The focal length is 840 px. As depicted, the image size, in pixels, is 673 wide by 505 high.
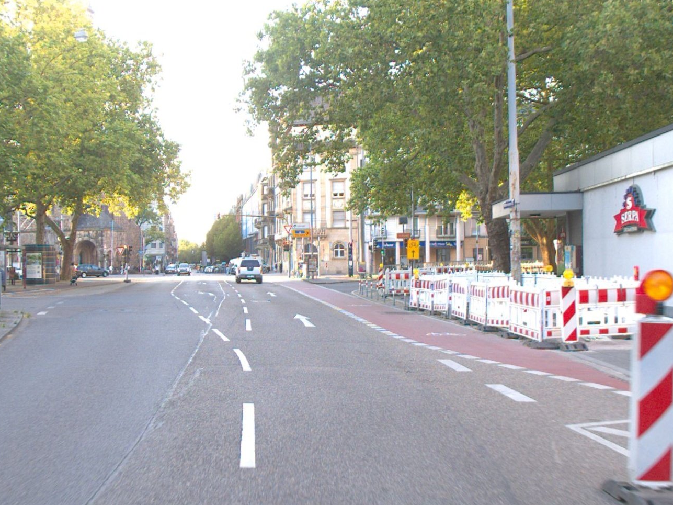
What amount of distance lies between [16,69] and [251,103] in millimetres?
12306

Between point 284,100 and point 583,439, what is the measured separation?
31027 millimetres

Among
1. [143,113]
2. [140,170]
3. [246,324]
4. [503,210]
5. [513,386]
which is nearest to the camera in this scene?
[513,386]

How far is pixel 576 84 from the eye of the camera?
28.3 m

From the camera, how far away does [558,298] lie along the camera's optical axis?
16752 mm

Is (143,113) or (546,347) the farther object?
(143,113)

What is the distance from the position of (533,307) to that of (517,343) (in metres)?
0.80

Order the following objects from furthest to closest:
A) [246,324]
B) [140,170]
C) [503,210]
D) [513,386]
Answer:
[140,170]
[503,210]
[246,324]
[513,386]

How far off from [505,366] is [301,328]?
7419 millimetres

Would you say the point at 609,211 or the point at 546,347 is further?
the point at 609,211

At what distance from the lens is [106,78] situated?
60.5 metres

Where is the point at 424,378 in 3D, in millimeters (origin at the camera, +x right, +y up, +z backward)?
(1238, -1693, -12045)

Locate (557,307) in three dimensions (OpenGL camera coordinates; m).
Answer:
(4.30, -1.03, -16.80)

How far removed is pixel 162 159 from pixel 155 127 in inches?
111

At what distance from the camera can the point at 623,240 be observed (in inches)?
953

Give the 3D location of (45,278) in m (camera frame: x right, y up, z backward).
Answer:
(-20.51, -1.74, -58.28)

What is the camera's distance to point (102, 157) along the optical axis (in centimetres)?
6002

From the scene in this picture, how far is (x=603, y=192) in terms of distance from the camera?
25891 mm

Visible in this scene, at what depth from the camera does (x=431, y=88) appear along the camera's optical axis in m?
26.0

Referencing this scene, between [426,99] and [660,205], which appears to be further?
[426,99]

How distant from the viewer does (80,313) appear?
25.8 meters

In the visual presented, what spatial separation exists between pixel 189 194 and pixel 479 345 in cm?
6310

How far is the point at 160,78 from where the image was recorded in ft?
215
